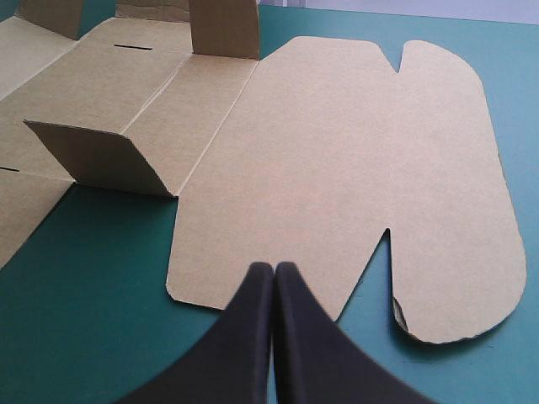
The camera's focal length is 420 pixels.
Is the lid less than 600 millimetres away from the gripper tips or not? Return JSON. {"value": true}
